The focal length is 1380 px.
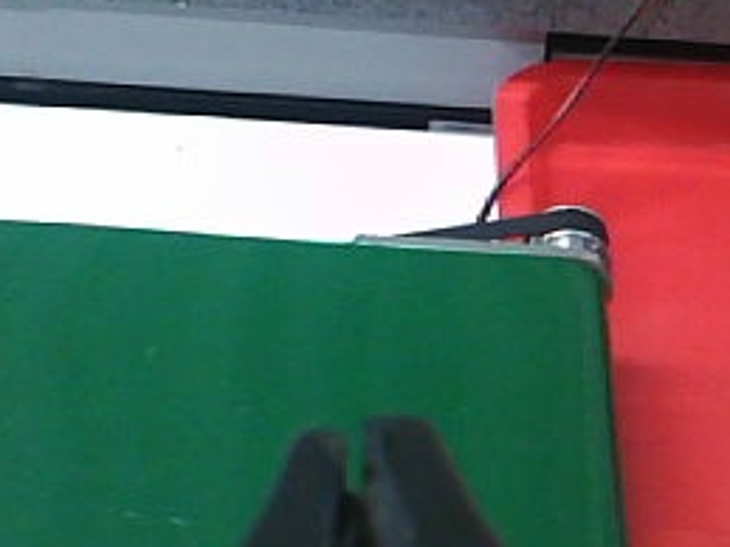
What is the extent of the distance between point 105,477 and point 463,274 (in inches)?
4.89

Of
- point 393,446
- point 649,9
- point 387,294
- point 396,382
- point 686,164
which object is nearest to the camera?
point 393,446

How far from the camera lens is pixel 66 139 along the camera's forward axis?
588 mm

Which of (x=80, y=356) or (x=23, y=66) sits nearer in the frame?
(x=80, y=356)

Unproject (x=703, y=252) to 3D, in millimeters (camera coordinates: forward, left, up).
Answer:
(539, -130, 8)

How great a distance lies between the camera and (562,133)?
22.92 inches

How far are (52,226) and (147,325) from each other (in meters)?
0.055

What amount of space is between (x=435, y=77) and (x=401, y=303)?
0.205 m

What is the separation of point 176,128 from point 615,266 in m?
0.198

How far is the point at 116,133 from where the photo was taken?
0.592m

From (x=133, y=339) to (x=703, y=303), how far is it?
22.6 centimetres

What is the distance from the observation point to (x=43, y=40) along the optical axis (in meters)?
0.594

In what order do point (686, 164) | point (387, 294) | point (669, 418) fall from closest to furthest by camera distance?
point (387, 294) < point (669, 418) < point (686, 164)

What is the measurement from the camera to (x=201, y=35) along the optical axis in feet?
1.917

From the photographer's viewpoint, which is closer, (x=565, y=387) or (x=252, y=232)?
(x=565, y=387)

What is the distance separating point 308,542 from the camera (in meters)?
0.094

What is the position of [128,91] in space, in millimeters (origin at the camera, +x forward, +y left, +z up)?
(609, 105, 80)

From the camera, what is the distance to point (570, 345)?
15.66 inches

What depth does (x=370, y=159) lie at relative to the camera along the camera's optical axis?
583 millimetres

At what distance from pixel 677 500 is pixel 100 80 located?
311mm

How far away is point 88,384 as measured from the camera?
1.253 feet

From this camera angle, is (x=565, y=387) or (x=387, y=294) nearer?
(x=565, y=387)

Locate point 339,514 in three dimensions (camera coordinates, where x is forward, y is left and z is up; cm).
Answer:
(9.8, 0.2, -1.7)
